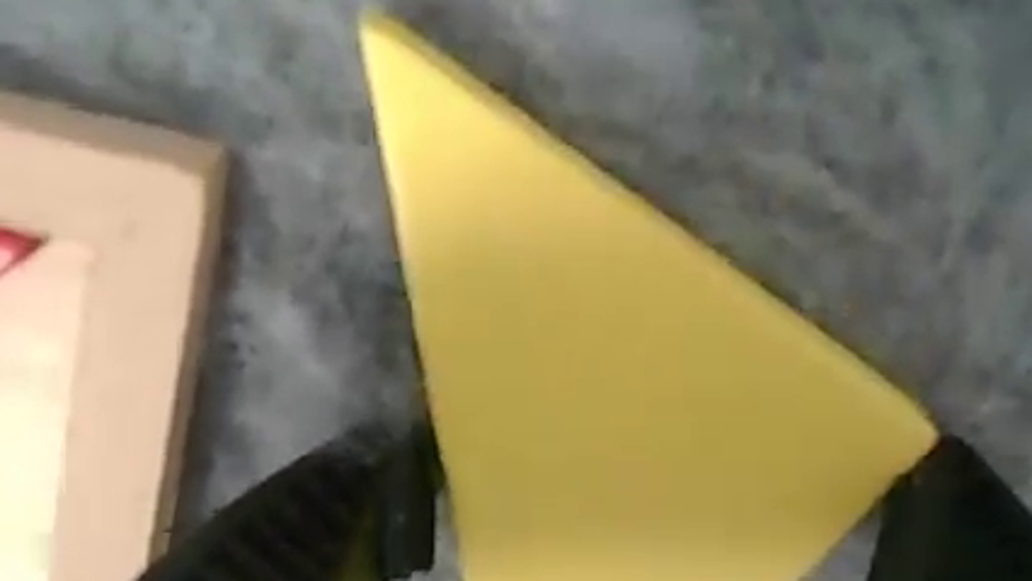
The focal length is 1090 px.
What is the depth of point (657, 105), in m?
0.101
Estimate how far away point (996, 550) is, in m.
0.097
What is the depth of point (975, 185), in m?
0.104
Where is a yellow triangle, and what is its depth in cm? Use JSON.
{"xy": [664, 444], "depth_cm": 10.7}
